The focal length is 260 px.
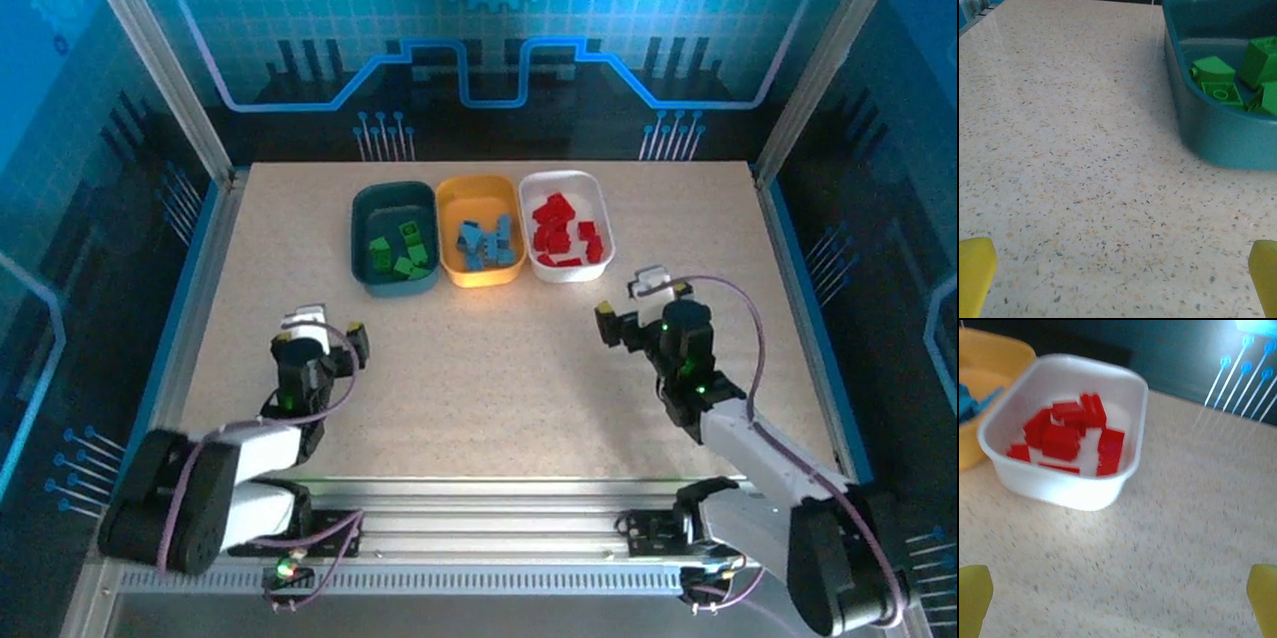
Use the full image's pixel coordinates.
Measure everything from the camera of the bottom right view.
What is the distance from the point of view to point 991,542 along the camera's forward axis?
0.803ft

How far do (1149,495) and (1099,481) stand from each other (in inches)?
4.17

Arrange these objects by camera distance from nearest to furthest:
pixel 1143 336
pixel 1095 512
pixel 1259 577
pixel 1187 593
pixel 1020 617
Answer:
pixel 1259 577 → pixel 1020 617 → pixel 1187 593 → pixel 1095 512 → pixel 1143 336

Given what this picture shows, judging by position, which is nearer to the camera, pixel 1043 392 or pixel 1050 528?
pixel 1050 528

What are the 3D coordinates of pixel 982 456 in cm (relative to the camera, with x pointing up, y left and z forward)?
(2.7, 15.8, 29.8)

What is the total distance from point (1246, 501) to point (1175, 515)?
0.360ft

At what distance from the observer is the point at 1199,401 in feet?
1.664

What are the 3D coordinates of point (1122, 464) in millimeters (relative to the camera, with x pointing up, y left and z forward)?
(19, -5, 330)

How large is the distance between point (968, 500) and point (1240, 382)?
470 millimetres

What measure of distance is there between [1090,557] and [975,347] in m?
0.376

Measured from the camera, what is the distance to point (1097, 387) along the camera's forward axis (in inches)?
16.35

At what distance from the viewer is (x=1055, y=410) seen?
376 mm

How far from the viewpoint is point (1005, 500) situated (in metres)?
0.279

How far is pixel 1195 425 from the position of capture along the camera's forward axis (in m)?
0.451

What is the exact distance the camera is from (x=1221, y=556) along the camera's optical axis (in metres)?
0.282

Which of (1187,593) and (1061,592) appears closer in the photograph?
(1061,592)

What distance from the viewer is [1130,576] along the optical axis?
24.8 cm
